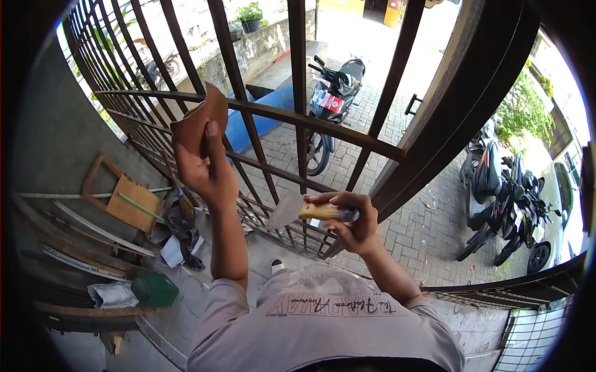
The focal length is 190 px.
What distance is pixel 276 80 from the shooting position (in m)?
2.162

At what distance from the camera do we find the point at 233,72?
0.804 feet

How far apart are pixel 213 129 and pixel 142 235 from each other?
179.7cm

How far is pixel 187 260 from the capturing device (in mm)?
1302

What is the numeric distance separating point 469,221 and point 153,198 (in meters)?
3.228

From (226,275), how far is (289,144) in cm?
194.6

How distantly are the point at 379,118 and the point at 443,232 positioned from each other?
2144 millimetres

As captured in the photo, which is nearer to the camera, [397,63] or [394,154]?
[397,63]

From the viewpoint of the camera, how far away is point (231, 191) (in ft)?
0.805

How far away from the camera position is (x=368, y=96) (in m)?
2.829

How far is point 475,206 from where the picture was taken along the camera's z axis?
1.521m

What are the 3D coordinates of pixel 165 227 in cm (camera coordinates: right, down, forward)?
(-120.7, 34.1, 133.8)

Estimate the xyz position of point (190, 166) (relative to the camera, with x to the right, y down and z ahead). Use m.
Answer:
(-0.133, -0.026, 0.196)

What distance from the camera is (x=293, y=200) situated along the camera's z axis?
0.362 metres

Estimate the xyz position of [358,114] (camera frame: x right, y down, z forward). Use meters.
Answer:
(0.789, -1.049, 2.488)

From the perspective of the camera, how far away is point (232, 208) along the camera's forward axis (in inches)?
10.54

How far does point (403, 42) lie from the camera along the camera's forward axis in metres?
0.122

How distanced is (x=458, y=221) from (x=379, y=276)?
7.351 ft

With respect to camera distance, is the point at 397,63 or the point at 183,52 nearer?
the point at 397,63

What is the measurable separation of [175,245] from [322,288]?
4.758ft
